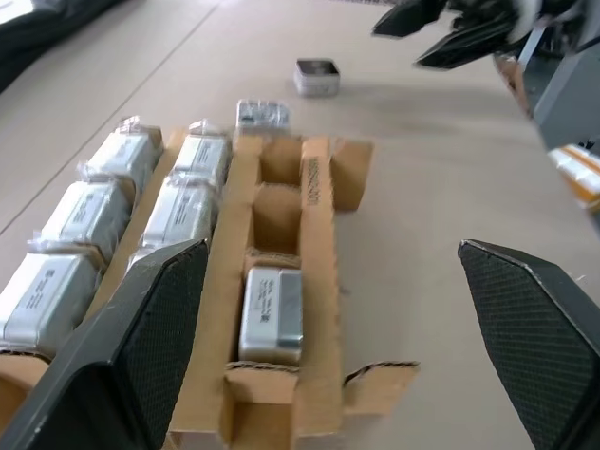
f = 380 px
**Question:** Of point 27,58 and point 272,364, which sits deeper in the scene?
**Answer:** point 27,58

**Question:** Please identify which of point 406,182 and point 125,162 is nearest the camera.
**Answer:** point 125,162

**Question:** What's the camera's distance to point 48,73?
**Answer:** 36.4 centimeters

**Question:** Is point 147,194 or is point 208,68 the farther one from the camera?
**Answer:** point 208,68

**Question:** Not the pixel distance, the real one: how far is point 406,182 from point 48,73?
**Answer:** 35.5 centimeters

